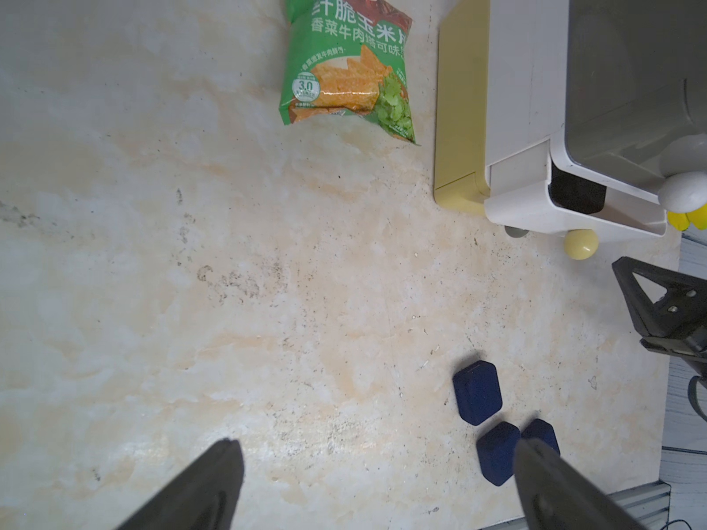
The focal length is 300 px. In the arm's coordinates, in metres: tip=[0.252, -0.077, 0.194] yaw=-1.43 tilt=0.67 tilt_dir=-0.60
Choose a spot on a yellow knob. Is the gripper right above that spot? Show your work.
Yellow knob: at (581, 240)
Going straight down, the gripper lands at: (269, 345)
Error right in the image ≈ 0.265 m
Error up in the image ≈ 0.088 m
Image right, in the arm's axes = (cos(yaw), sin(yaw)) = (cos(-1.43), sin(-1.43)) = (0.140, -0.990)
Image up, in the arm's axes = (-sin(yaw), cos(yaw)) = (0.990, 0.140)
Move = error right × image right + error up × image up = 0.265 × (0.140, -0.990) + 0.088 × (0.990, 0.140) = (0.124, -0.250) m
Target = tip + move = (0.252, -0.077) + (0.124, -0.250) = (0.376, -0.327) m
Length of the move = √(0.124² + (-0.250)²) = 0.279 m
Lined up (within 0.02 m)? 0.279 ≥ 0.02, so no
